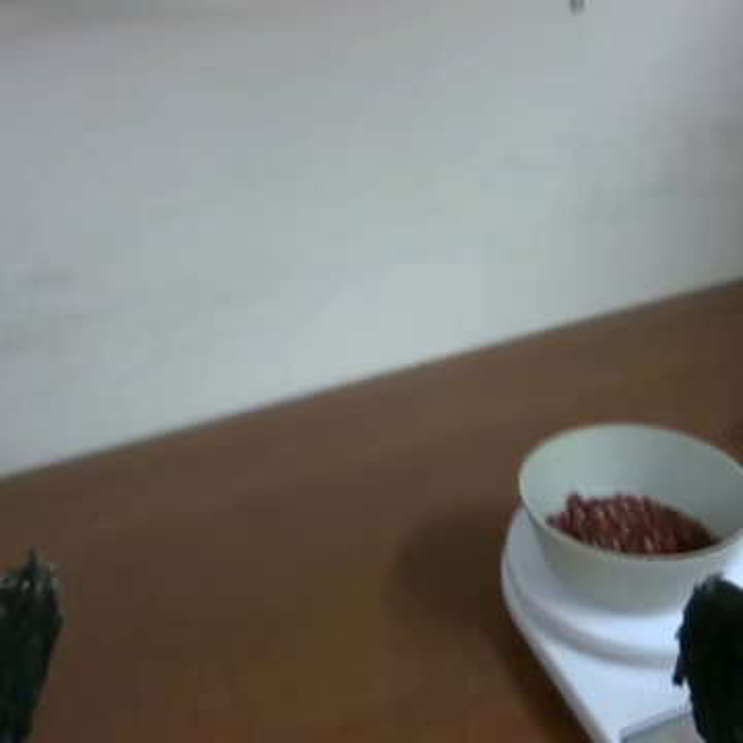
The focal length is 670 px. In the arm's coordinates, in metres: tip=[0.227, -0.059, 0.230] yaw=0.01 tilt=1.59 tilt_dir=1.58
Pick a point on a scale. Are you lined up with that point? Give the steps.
Scale: at (607, 651)
Where the gripper would land if lowered straight down: below the picture
Gap right in the picture ≈ 0.085 m
Gap up in the picture ≈ 0.170 m
Picture right, in the arm's axes = (cos(yaw), sin(yaw)) = (cos(0.01), sin(0.01)) = (1.000, 0.010)
Picture up, in the arm's axes = (-sin(yaw), cos(yaw)) = (-0.010, 1.000)
Move = gap right × picture right + gap up × picture up = 0.085 × (1.000, 0.010) + 0.170 × (-0.010, 1.000) = (0.083, 0.171) m
Target = tip + move = (0.227, -0.059) + (0.083, 0.171) = (0.310, 0.112) m
Length of the move = √(0.083² + 0.171²) = 0.190 m
Lined up (within 0.02 m)? 0.190 ≥ 0.02, so no
